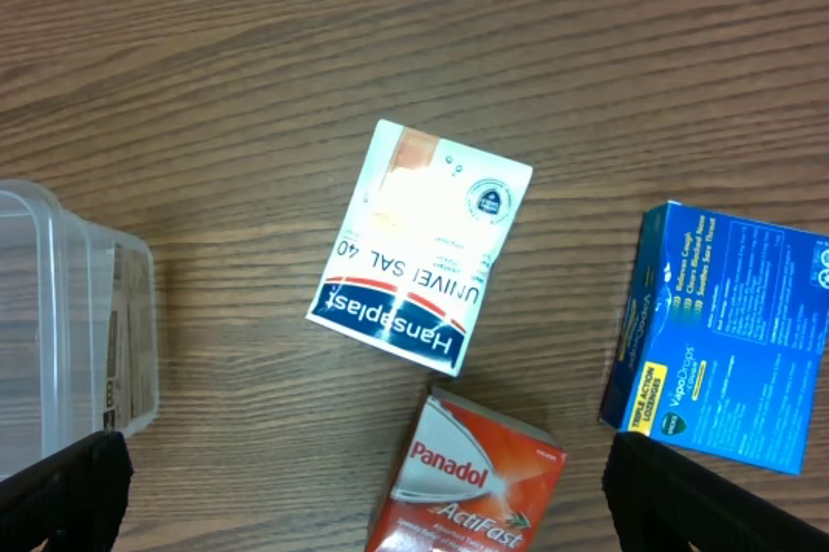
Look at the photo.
How far laterally do the gripper fingers have to travel to be aligned with the blue box at (738, 277)? Tell me briefly. Probably 17.6 cm right.
Looking down the gripper's axis, how far ahead of the tips is the blue box at (738, 277)? Tell me briefly. Approx. 14.0 cm.
